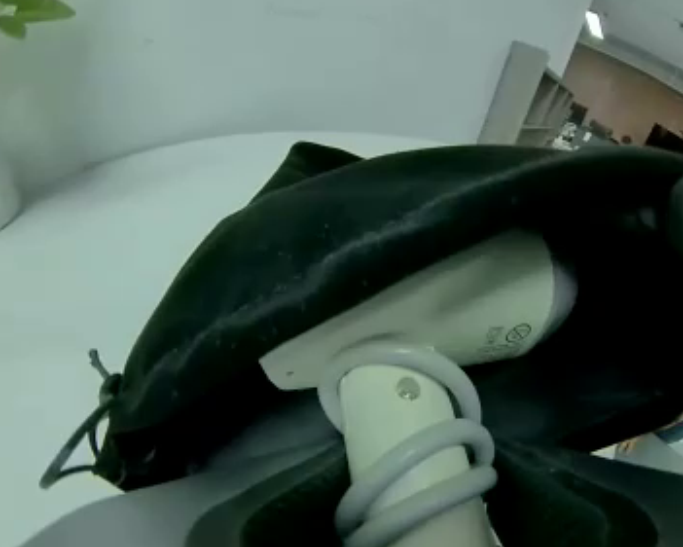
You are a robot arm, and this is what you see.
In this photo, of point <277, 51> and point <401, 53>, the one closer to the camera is point <277, 51>.
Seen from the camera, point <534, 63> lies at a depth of 30.6 in.
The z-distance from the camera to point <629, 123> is 131.0 in.
